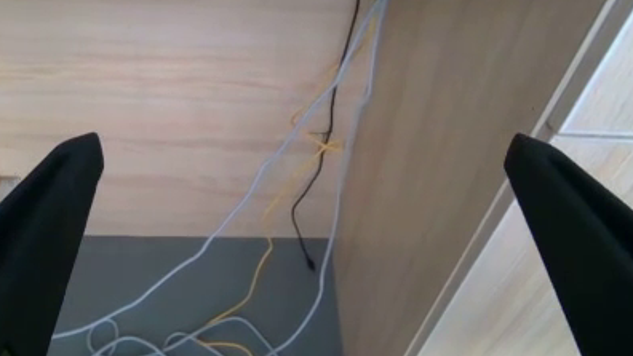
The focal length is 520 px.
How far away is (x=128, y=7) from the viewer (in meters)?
0.813

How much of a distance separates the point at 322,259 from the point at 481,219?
2.360 feet

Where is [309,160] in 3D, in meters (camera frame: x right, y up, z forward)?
(-0.017, 0.034, 1.074)

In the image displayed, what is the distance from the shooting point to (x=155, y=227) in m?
1.204

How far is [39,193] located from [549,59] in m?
0.401

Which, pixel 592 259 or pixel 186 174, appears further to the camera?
pixel 186 174

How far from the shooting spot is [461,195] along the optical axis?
0.573m

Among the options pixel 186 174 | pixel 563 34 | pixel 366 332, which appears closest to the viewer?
pixel 563 34

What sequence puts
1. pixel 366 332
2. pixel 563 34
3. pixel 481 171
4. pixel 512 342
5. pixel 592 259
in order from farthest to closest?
1. pixel 366 332
2. pixel 512 342
3. pixel 481 171
4. pixel 563 34
5. pixel 592 259

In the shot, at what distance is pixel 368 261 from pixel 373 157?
0.174m

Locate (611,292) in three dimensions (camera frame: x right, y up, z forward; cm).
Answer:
(5.1, -2.0, 9.9)

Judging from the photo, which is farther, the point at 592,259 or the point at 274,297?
the point at 274,297

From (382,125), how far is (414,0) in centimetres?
20.3

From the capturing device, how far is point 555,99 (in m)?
0.416

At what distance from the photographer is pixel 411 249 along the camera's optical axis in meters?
0.716

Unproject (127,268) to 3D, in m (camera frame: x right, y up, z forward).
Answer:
(-0.418, -0.201, 1.155)

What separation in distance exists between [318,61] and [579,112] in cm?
56.3

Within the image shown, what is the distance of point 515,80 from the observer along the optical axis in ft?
1.536

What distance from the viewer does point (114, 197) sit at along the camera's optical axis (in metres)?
1.122

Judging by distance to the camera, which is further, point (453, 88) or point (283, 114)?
point (283, 114)

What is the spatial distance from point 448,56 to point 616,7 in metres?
0.256

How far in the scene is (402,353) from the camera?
75.0 centimetres

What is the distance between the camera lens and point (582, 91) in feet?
1.273
